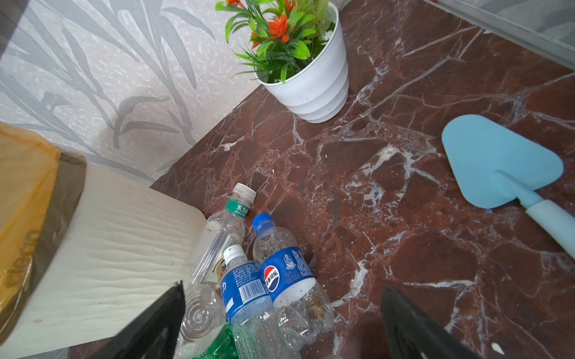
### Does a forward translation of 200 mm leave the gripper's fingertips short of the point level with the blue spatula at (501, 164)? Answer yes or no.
No.

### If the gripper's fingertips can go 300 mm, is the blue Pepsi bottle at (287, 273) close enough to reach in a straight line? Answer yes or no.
Yes.

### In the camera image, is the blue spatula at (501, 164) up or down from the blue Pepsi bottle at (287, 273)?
up

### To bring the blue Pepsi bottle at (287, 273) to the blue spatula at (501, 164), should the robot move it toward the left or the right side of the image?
right

